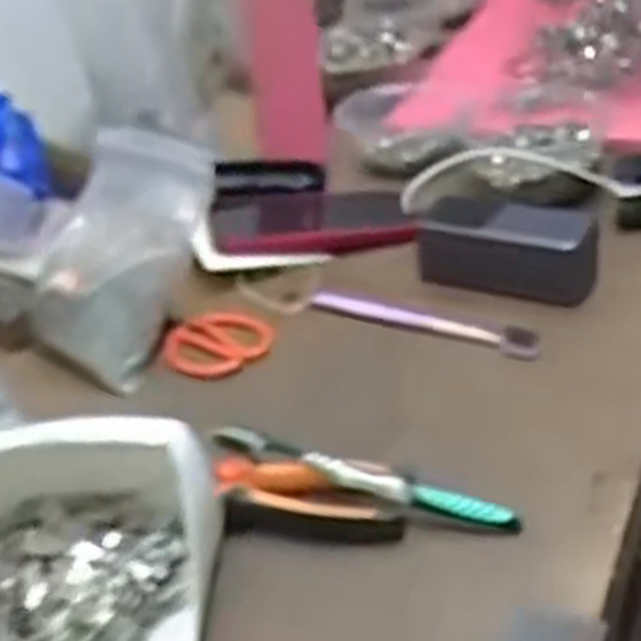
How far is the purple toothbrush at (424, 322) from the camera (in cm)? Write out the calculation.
Opposite edges: (311, 294), (539, 349)
True size parallel to the image plane ≈ 16.7 cm
Apparent size = √((539 - 311)² + (349 - 294)²) = 235 px
Focal length ≈ 1090 px
Distance from the camera = focal length · true size / apparent size = 1090 · 16.7 / 235 = 77.5 cm
